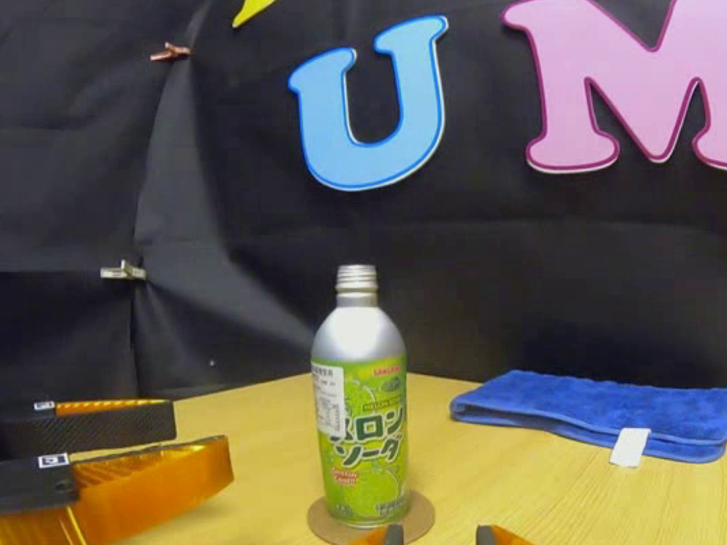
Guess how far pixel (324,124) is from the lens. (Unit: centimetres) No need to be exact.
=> ~84 cm
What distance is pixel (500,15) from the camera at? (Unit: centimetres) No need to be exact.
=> ~56 cm
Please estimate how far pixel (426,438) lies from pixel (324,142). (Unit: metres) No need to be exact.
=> ~0.66 m
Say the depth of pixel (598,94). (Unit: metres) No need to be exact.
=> ~0.49 m
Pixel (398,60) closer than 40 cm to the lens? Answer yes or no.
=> No
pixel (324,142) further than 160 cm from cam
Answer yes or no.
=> No
